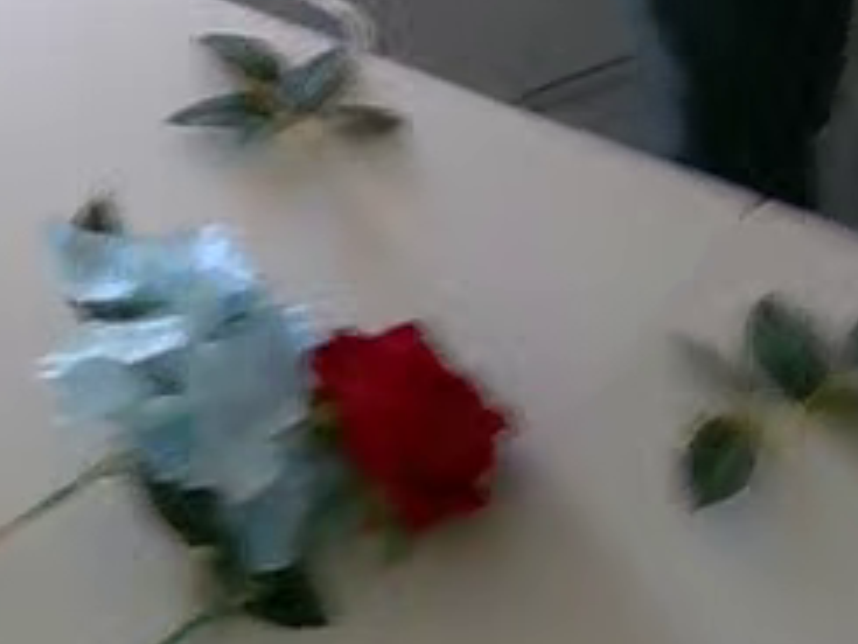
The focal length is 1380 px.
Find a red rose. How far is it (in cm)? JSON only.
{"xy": [400, 414], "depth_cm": 52.8}
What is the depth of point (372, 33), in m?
1.982
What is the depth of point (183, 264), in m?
0.578
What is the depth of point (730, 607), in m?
0.508
